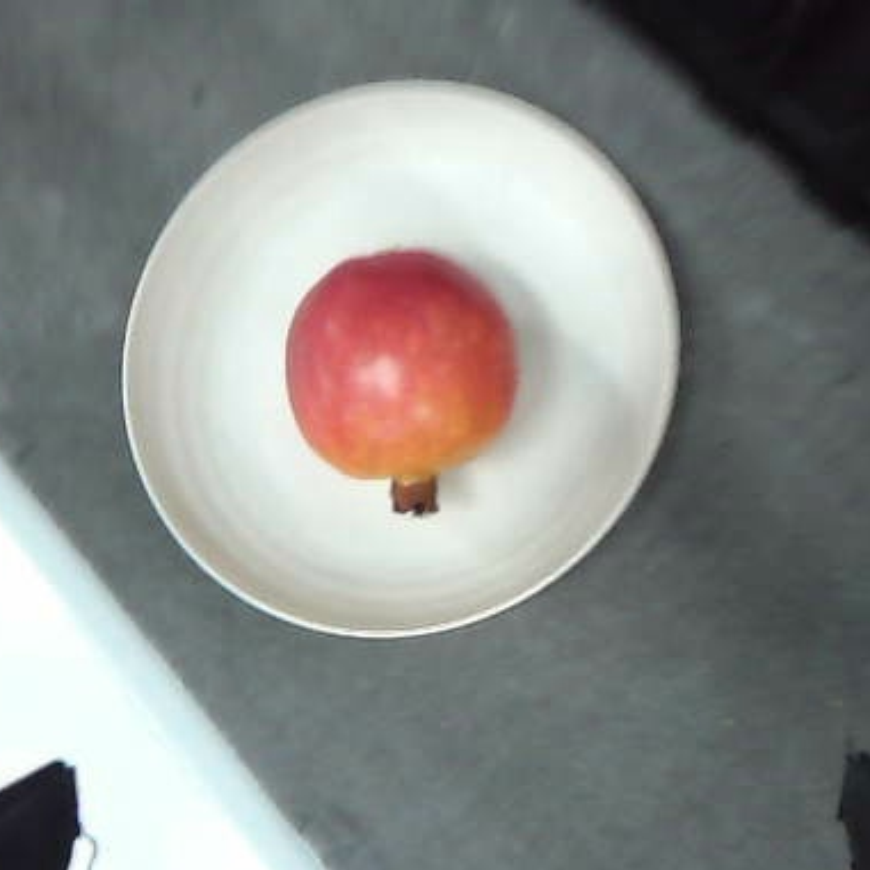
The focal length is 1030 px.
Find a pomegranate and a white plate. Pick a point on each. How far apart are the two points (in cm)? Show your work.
Pomegranate: at (403, 348), depth ≈ 31.5 cm
White plate: at (453, 170), depth ≈ 39.1 cm
Offset in the image plane ≈ 8.3 cm
Depth offset = 39.1 − 31.5 = 7.6 cm
Total distance = √(offset in the image plane² + depth offset²) = √(8.3² + 7.6²) = 11.3 cm
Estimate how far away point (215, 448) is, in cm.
38.9
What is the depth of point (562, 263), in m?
0.383
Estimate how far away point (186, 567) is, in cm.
39.5
